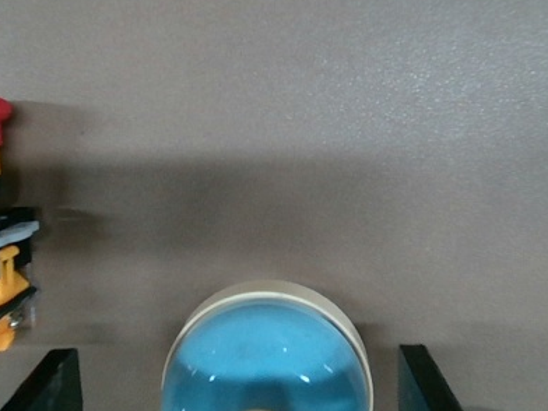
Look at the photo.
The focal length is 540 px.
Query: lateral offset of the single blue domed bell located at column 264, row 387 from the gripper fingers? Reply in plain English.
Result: To be in line with the single blue domed bell located at column 264, row 387, the fingertips should slide 0.8 centimetres to the right.
